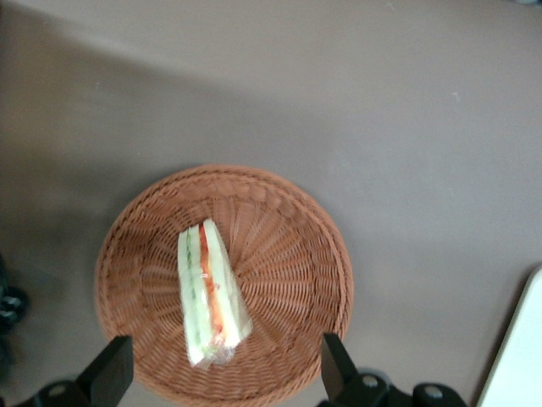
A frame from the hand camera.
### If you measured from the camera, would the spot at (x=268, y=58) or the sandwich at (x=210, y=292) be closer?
the sandwich at (x=210, y=292)

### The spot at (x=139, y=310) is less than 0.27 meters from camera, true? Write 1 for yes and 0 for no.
0

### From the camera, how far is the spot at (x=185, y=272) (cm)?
around 35.3 centimeters

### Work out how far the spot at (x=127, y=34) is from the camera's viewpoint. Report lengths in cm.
around 39.2 centimeters

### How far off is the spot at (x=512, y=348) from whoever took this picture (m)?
around 0.448 meters

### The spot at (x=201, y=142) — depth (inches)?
around 16.0 inches

